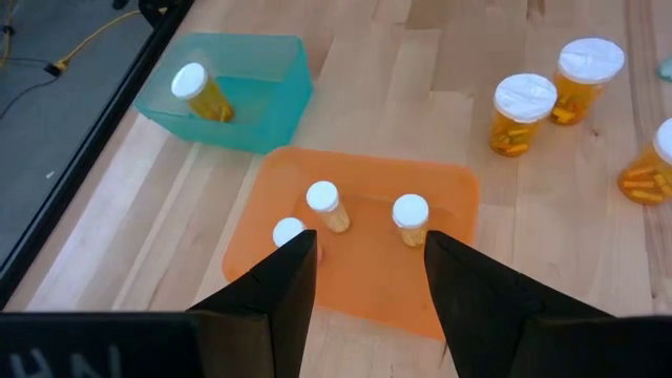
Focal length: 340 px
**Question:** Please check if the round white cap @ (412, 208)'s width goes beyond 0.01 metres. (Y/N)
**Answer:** Y

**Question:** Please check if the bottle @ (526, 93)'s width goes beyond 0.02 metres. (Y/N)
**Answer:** Y

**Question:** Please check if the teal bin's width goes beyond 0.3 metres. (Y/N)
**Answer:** N

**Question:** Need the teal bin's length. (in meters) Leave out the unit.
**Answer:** 0.200

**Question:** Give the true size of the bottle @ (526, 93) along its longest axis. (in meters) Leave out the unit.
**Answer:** 0.077

